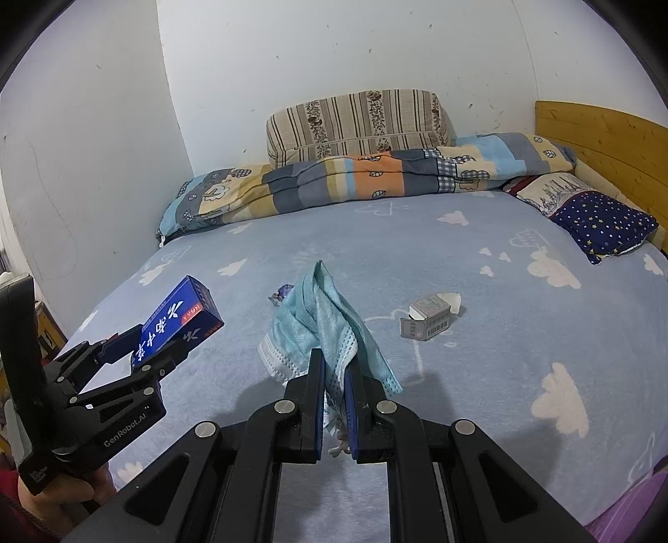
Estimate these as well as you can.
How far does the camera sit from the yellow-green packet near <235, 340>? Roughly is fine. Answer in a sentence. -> I can't tell, because I don't see any yellow-green packet.
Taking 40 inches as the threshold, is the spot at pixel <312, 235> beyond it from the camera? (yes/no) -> No.
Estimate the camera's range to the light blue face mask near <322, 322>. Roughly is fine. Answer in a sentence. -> It's 5 inches away.
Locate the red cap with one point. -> I can't find the red cap in this picture.
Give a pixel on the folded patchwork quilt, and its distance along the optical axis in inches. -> <334, 180>, 33 inches
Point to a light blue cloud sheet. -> <459, 259>
